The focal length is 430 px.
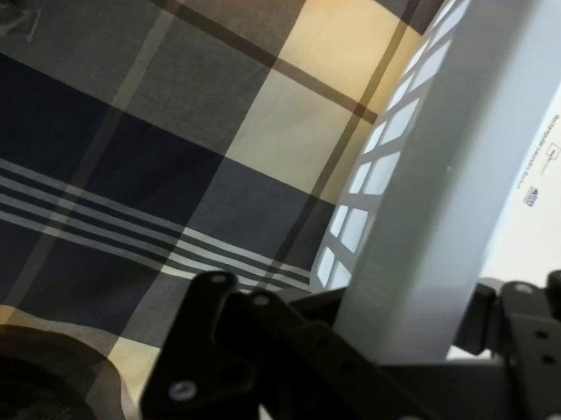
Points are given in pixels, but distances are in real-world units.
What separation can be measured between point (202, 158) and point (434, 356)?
25.0cm

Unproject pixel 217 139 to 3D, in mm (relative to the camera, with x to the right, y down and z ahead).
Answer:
(-47, -53, 325)

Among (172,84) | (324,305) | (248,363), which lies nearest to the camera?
(248,363)

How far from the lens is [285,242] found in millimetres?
344

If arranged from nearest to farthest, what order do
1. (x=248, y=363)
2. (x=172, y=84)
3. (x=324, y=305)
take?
(x=248, y=363) < (x=324, y=305) < (x=172, y=84)

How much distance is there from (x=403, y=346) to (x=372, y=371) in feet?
0.091

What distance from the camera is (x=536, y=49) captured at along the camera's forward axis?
98mm

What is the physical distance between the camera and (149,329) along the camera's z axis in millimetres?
337

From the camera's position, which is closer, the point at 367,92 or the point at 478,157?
the point at 478,157

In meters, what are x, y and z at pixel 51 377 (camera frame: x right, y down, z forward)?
(-0.168, 0.123, 0.326)

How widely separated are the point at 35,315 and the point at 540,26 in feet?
1.138

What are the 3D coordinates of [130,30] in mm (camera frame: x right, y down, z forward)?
(-103, -124, 304)

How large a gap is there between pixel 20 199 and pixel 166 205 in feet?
0.311

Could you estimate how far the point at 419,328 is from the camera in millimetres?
107

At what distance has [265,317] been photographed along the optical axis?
0.114 metres

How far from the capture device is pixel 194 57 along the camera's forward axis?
0.315m

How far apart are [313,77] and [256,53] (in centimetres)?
4.6

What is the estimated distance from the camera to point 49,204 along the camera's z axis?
0.311 meters

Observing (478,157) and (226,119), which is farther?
(226,119)

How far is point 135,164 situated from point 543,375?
29.2 centimetres

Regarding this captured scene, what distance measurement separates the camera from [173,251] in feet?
1.087

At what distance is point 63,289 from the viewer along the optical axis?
32.2 cm

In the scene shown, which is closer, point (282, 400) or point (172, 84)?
point (282, 400)
